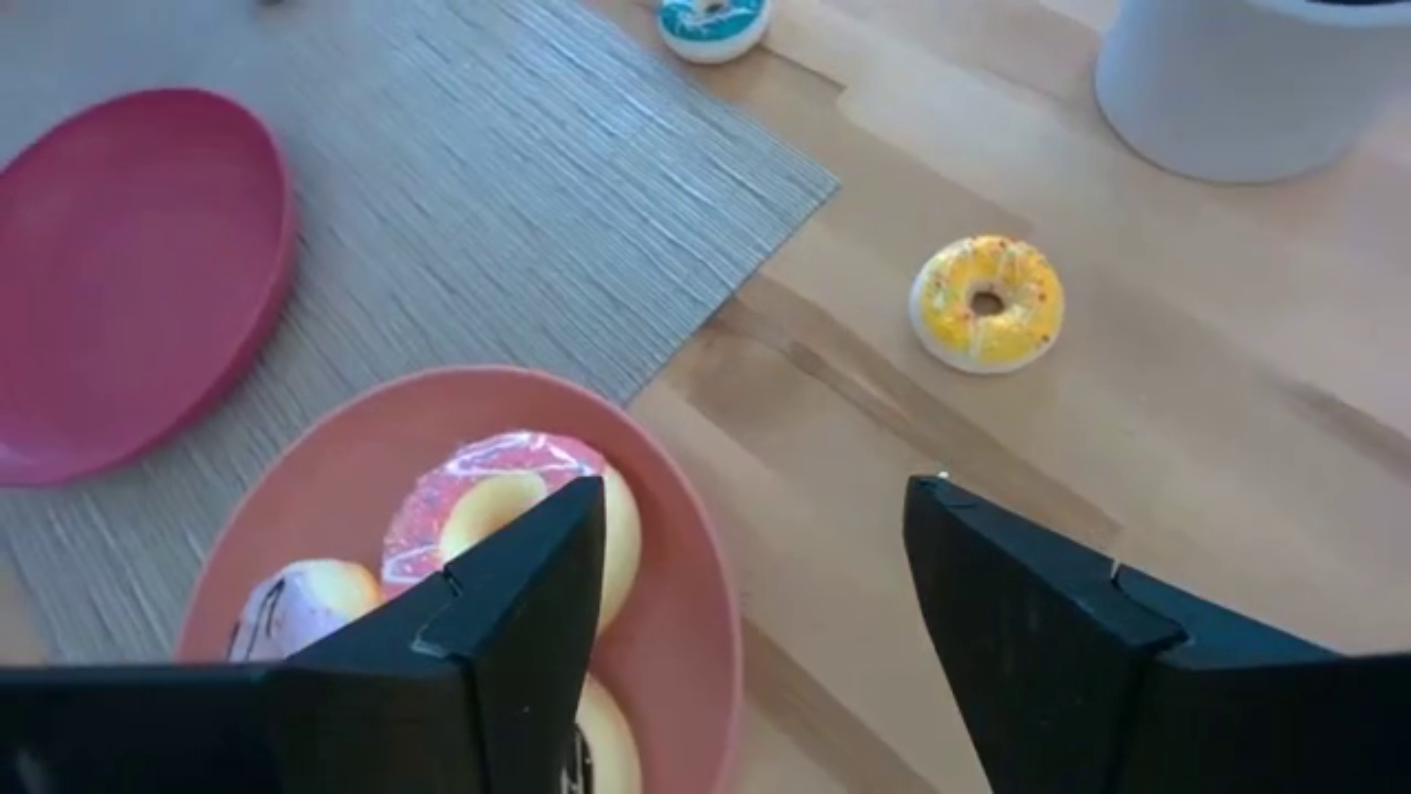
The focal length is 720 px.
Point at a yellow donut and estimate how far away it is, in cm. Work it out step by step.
Position in the image: (986, 265)
Endpoints: (909, 305), (1063, 305)
Size in the image = 1063 - 909 = 154 px
True size ≈ 4.9 cm
Depth = focal length · true size / size in the image = 720 · 4.9 / 154 = 22.9 cm
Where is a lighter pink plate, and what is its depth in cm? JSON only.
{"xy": [325, 497], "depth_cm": 26.8}
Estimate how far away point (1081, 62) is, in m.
0.28
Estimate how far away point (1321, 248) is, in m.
0.24
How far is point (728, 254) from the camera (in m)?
0.28
